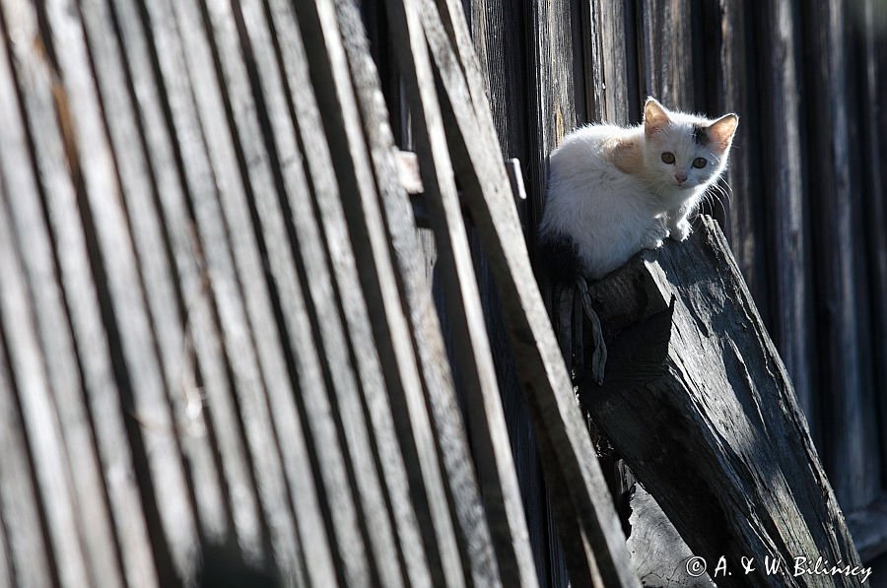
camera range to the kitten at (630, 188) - 126.2 centimetres
